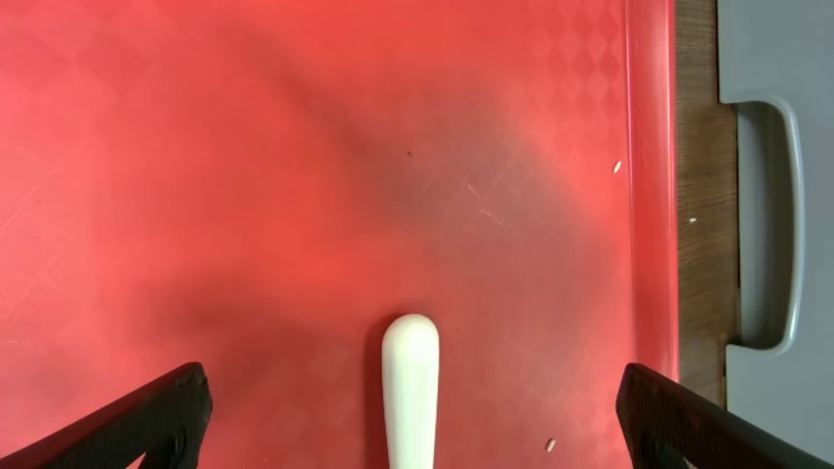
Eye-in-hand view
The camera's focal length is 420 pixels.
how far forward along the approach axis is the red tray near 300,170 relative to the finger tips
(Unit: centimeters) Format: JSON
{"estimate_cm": 5.9}
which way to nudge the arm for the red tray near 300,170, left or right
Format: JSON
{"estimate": "left"}
